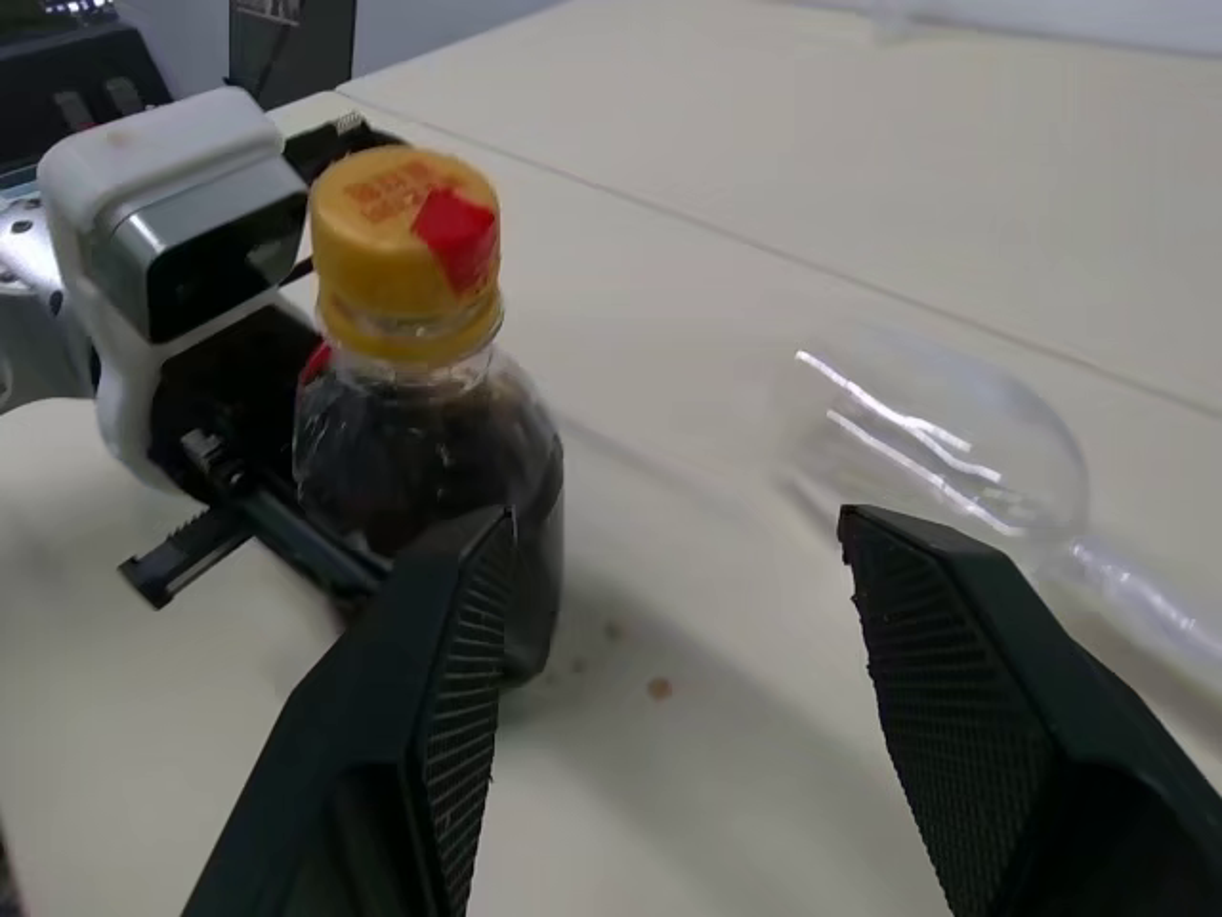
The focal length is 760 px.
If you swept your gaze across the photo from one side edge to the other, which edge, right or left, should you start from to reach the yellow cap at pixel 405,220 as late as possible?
Right

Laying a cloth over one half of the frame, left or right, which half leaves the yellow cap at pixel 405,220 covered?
Left

